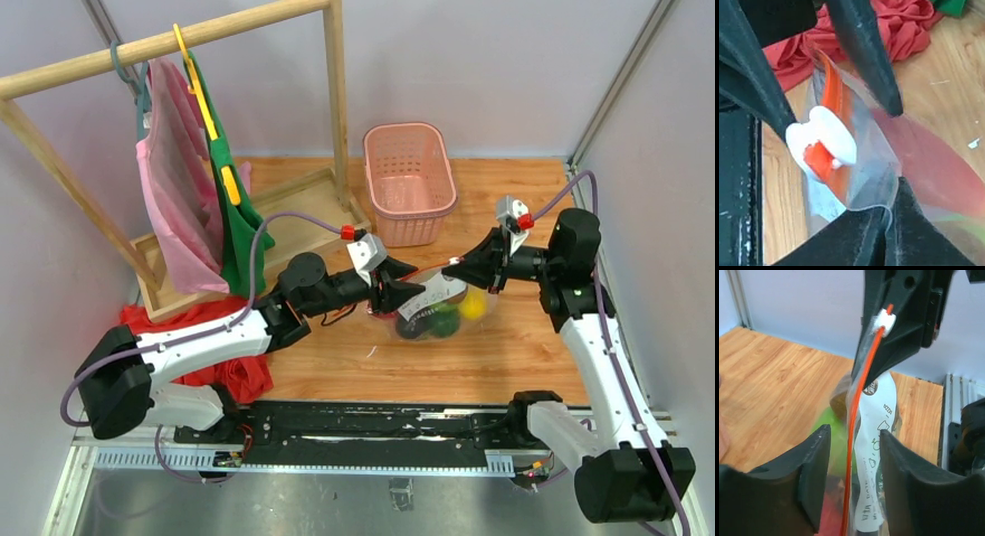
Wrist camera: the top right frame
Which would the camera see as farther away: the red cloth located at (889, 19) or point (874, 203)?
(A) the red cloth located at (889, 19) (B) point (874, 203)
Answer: (A)
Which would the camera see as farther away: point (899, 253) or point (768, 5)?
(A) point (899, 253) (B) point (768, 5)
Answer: (B)
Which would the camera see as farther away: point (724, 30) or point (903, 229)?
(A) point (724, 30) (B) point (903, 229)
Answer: (A)
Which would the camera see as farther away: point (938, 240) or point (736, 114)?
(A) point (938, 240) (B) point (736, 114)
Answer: (B)
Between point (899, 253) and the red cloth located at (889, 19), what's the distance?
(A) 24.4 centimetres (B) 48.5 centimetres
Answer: (B)
